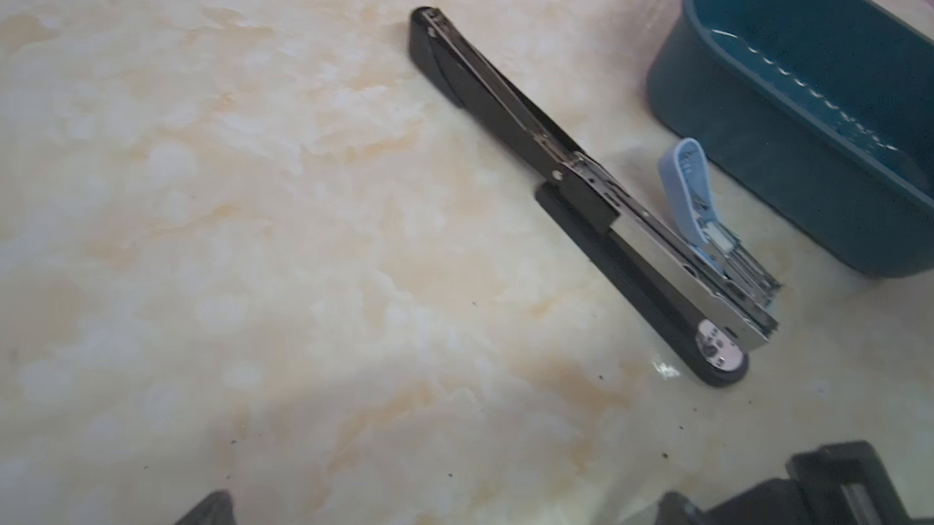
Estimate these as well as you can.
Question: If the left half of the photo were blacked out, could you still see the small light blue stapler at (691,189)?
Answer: yes

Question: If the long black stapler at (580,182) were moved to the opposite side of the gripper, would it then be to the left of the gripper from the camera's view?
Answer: yes

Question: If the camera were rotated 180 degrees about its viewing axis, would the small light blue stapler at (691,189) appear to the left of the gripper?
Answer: yes

